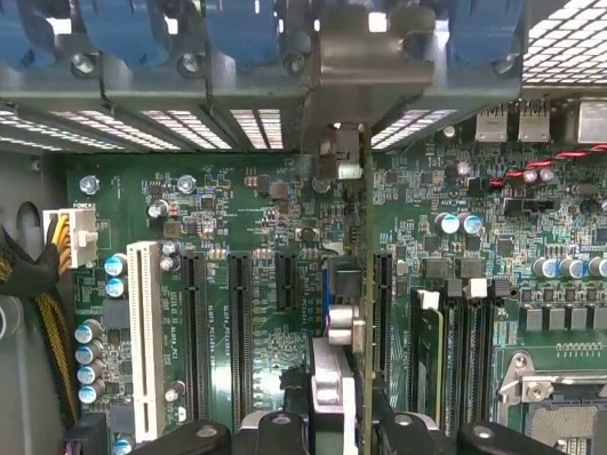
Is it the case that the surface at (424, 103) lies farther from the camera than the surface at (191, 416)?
No.
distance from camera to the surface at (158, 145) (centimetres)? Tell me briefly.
Somewhere near 17.2 cm.
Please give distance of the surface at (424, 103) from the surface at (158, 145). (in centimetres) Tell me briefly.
11.0 cm or so.
